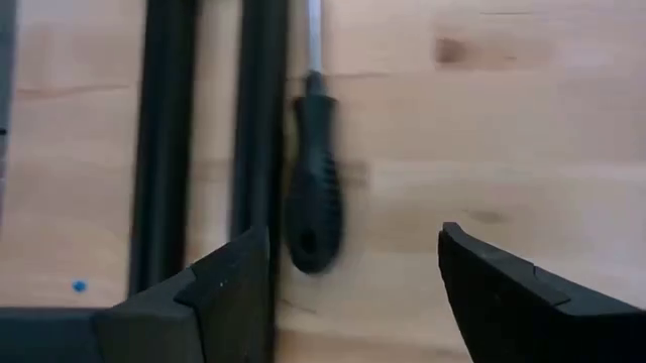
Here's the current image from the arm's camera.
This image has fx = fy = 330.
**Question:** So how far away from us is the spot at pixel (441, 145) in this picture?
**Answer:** 15.6 cm

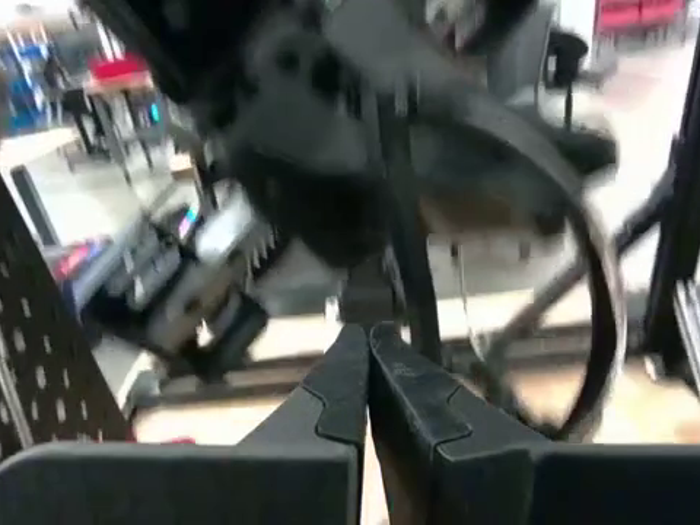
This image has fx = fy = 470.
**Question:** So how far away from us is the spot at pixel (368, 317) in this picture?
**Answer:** 59.0 cm

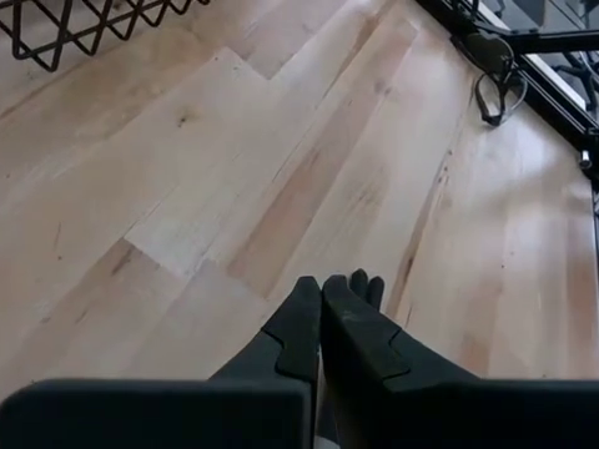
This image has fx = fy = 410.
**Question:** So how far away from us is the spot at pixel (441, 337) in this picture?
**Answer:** 29.8 cm

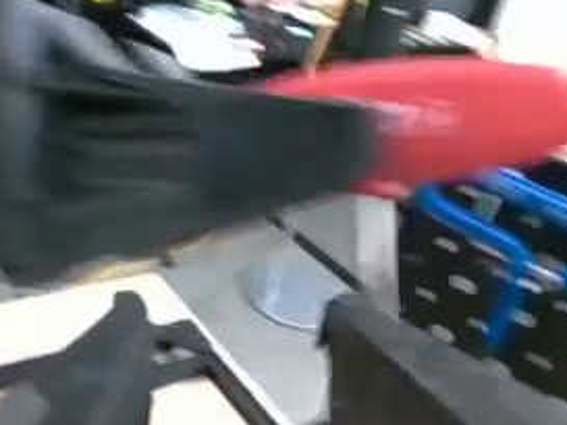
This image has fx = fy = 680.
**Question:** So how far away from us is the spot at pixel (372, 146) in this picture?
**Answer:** 13.4 cm

